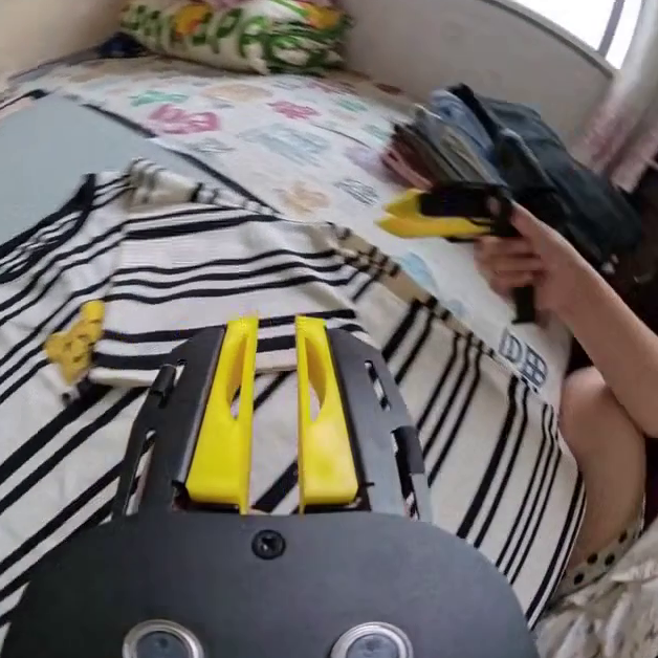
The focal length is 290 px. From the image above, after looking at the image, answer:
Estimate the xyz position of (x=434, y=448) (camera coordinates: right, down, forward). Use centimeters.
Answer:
(10.9, 12.0, 28.0)

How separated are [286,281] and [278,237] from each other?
0.233 feet

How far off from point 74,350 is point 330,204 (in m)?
0.41

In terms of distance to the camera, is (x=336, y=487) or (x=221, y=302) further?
(x=221, y=302)

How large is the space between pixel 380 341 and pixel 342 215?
0.23 metres

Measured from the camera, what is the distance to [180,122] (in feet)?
1.68

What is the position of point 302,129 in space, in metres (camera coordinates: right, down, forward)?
(-0.048, -0.481, 0.614)

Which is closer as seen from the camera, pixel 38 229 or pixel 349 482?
pixel 349 482

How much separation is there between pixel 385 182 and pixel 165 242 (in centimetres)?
44.1

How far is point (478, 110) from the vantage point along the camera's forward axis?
0.45 meters

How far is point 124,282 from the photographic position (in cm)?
26.5

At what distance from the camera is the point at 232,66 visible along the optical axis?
32.94 inches

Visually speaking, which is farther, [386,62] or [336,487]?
[386,62]

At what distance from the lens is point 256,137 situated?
0.53m

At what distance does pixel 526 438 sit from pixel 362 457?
36.4cm

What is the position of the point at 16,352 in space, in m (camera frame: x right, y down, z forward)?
(-0.318, 0.030, 0.190)

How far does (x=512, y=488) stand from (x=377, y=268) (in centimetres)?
31.9

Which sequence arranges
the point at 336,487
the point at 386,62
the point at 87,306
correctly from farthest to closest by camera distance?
the point at 386,62
the point at 87,306
the point at 336,487

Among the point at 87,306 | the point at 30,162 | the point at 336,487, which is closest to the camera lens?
the point at 336,487

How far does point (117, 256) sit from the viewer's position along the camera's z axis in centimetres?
28.0

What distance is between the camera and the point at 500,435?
1.021 feet

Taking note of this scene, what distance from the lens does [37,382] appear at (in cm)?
18.9

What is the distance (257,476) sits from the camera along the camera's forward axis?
22.2 centimetres
